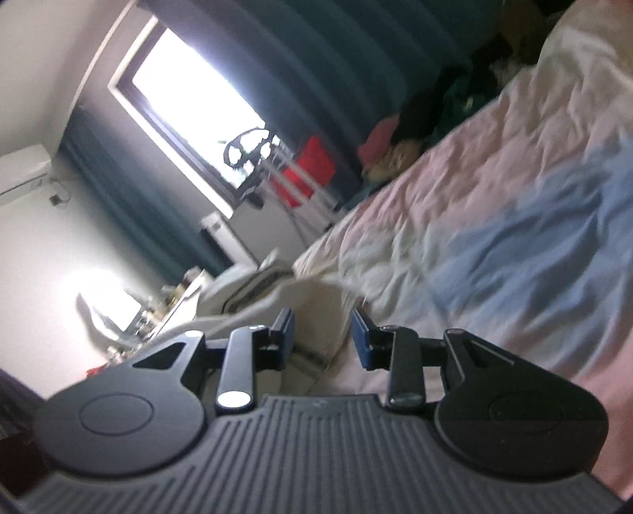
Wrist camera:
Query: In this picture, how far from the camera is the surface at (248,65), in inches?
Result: 54.2 in
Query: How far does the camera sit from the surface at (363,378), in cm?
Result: 28.2 cm
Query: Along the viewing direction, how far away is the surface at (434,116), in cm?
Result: 109.3 cm
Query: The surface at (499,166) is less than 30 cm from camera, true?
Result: nope
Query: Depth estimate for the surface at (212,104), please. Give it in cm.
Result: 165.1 cm
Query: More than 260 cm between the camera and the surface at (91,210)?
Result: nope
